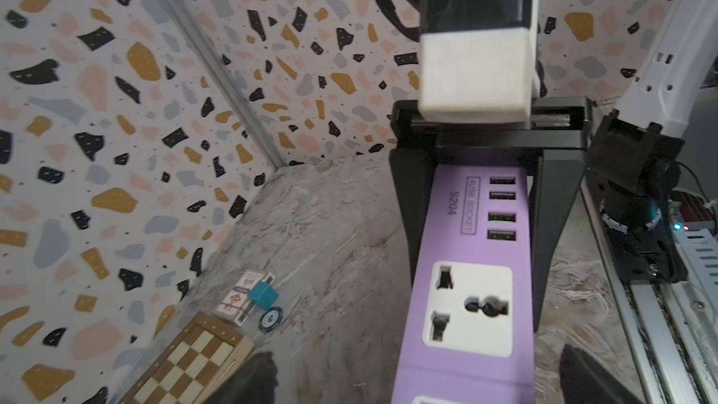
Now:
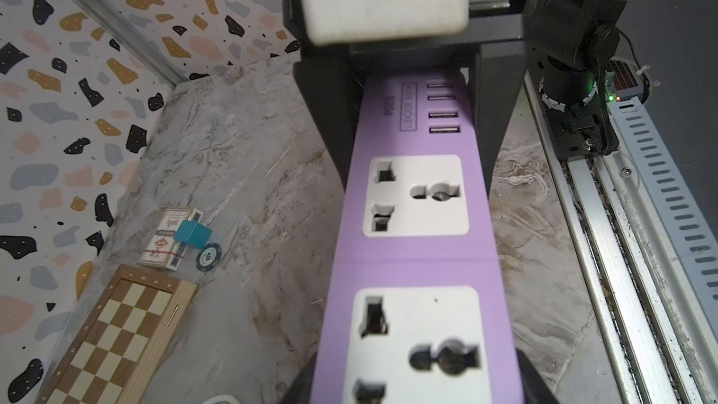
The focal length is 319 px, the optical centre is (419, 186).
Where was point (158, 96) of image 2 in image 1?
[262, 175]
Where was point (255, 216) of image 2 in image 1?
[318, 288]
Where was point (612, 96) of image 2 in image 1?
[678, 224]
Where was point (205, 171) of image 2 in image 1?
[285, 241]
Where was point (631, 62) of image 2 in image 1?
[698, 195]
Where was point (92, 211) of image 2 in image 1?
[189, 260]
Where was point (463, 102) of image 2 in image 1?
[522, 206]
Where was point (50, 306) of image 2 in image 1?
[132, 339]
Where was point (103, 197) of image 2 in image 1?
[200, 250]
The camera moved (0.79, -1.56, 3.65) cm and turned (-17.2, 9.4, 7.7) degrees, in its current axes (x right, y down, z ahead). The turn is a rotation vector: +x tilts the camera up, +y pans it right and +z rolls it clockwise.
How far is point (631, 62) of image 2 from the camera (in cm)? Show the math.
In image 1: (698, 195)
Lens distortion: small, but non-square pixels can throw off triangulation
Depth ≈ 45.1 cm
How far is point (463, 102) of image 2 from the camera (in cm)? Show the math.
In image 1: (522, 206)
Lens distortion: small
Without the rotation = (522, 206) rotated by (17.2, -9.4, -7.7) degrees = (464, 99)
Disparity in y = 99 - 102 = -3 px, too small to triangulate
Depth ≈ 13.3 cm
